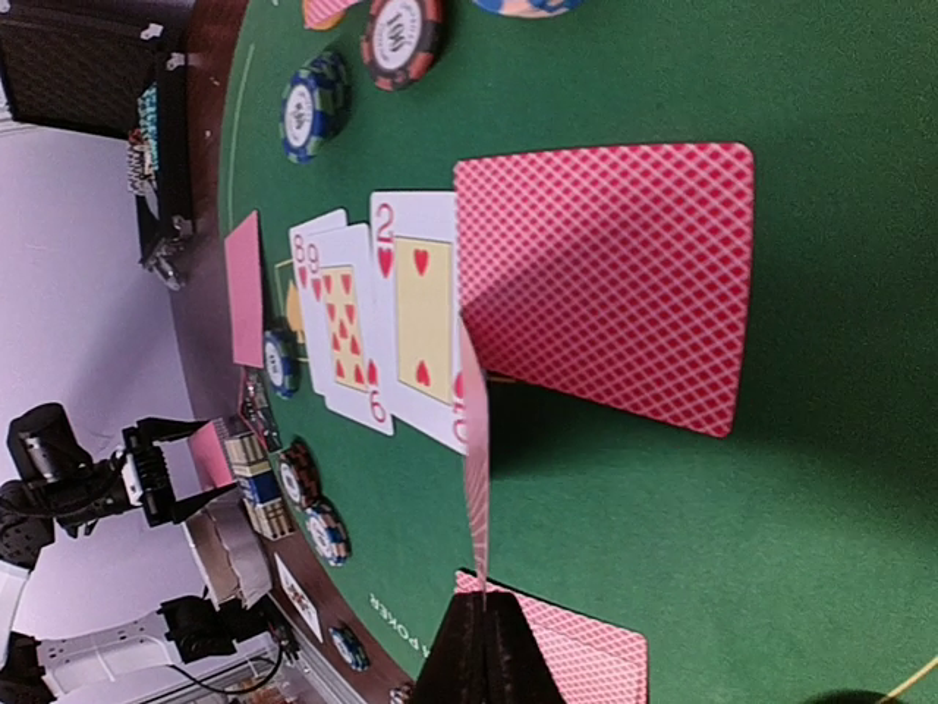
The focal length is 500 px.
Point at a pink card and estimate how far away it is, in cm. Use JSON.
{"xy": [607, 255], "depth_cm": 11.3}
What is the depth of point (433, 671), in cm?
6.5
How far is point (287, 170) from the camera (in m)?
0.23
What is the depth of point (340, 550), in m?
0.27
